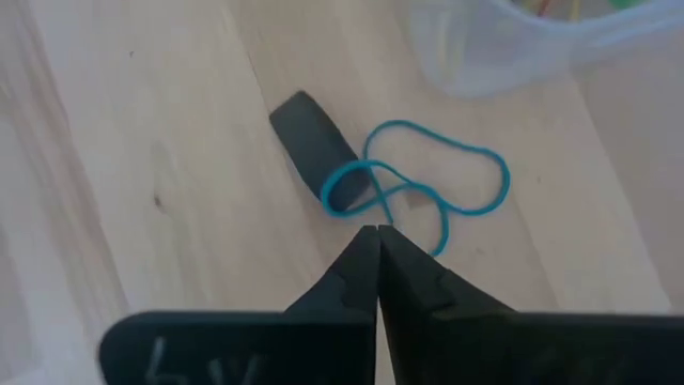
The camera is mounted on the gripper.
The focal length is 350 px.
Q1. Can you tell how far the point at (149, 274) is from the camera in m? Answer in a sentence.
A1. From the viewpoint of this photo, the point at (149, 274) is 0.161 m away.

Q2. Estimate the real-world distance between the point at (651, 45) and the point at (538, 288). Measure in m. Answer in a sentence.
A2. A straight line from the point at (651, 45) to the point at (538, 288) would be 0.125 m long.

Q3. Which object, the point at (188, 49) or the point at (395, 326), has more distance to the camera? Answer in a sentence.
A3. Depth comparison of the point at (188, 49) and the point at (395, 326): the farther is the point at (188, 49).

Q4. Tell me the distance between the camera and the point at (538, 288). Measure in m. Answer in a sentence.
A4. The distance between the lens and the point at (538, 288) is 0.156 m.

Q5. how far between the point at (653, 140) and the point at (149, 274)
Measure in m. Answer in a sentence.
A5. The point at (149, 274) lies at a distance from the point at (653, 140) of about 0.242 m.

